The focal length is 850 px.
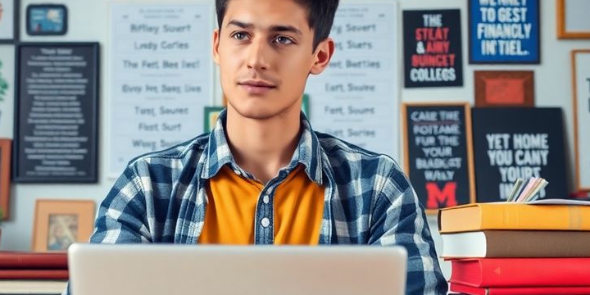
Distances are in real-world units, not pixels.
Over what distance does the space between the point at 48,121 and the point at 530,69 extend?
5.12 feet

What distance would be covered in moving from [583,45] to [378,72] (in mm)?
672

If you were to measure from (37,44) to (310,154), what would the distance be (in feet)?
5.01

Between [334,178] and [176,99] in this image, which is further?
[176,99]

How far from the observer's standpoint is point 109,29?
2.72m

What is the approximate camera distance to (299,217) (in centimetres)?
147

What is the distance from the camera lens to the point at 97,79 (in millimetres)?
2706

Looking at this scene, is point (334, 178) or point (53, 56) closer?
point (334, 178)

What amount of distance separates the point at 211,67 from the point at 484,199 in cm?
97

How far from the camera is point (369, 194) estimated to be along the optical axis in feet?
4.87

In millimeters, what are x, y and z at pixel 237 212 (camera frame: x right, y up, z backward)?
(-100, -113, -1466)

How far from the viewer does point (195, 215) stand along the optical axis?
4.73 feet

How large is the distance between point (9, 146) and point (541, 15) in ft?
5.79

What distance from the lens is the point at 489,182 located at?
2738 mm

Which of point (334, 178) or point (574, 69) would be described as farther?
point (574, 69)

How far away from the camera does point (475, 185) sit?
8.98 ft

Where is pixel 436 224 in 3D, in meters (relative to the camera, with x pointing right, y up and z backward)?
(0.45, -0.24, -2.74)

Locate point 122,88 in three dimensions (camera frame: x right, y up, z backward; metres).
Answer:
(-0.56, 0.19, -2.71)

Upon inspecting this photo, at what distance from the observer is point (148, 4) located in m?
2.72

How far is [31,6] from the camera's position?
2711 millimetres

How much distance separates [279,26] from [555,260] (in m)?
0.58
